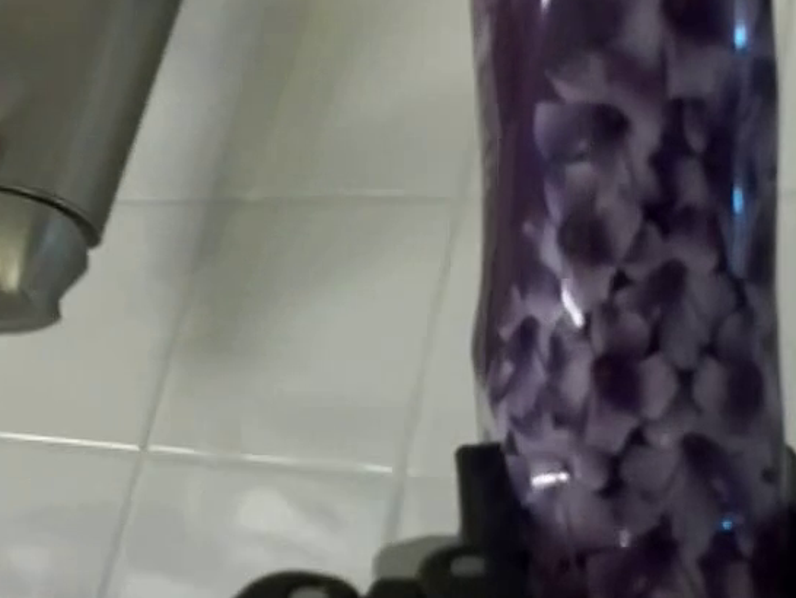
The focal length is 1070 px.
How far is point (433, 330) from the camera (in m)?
0.38
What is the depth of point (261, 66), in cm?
44.7
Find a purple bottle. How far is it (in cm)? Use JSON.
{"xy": [624, 333], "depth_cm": 14.2}
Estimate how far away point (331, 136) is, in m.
0.42
